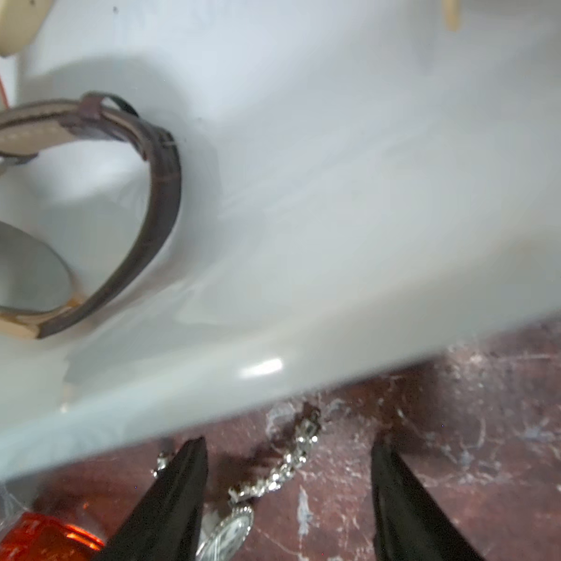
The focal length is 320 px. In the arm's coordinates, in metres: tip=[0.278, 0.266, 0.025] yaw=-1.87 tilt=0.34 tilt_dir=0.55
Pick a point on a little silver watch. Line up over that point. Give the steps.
Little silver watch: at (232, 526)
Spot straight below the gripper: (296, 423)
Offset right in the image ≈ -0.024 m
Offset up in the image ≈ -0.047 m
Image right, in the arm's axes = (cos(yaw), sin(yaw)) = (cos(-1.87), sin(-1.87)) = (-0.295, -0.956)
Image up, in the arm's axes = (-sin(yaw), cos(yaw)) = (0.956, -0.295)
Move = offset right · image right + offset up · image up = -0.024 · (-0.295, -0.956) + (-0.047) · (0.956, -0.295) = (-0.038, 0.037) m
New position = tip + move = (0.278, 0.266) + (-0.038, 0.037) = (0.240, 0.303) m
Length of the move = √((-0.038)² + 0.037²) = 0.053 m
Lined up already (within 0.02 m)? 0.053 ≥ 0.02, so no
